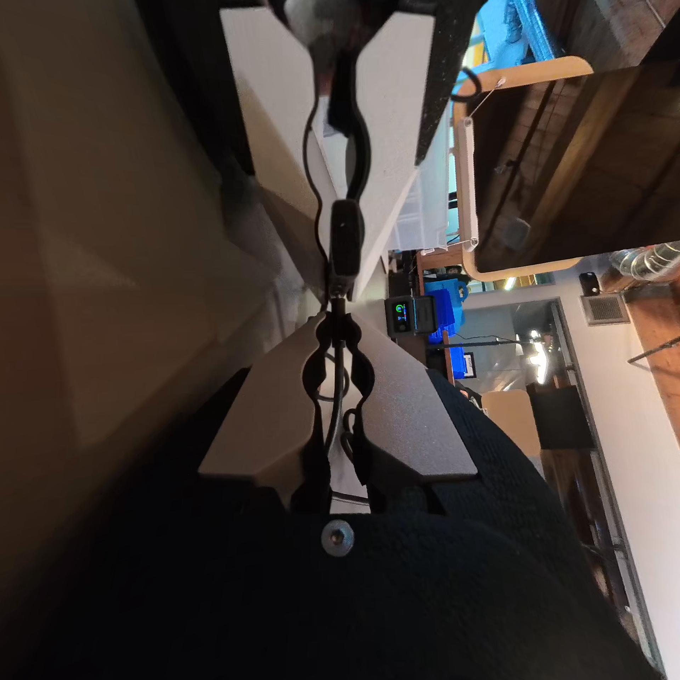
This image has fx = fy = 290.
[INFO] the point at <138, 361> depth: 7.7 centimetres
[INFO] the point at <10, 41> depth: 5.8 centimetres
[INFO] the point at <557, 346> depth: 370.1 centimetres
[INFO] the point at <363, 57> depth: 8.9 centimetres
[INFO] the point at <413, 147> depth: 10.5 centimetres
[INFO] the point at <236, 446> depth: 7.1 centimetres
